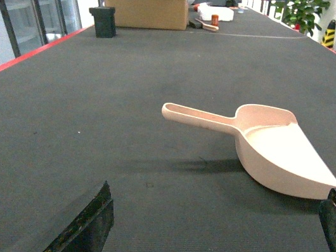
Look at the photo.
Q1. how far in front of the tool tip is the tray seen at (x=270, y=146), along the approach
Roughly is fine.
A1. about 13 inches

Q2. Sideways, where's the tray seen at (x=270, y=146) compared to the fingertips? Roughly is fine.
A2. right 5 inches

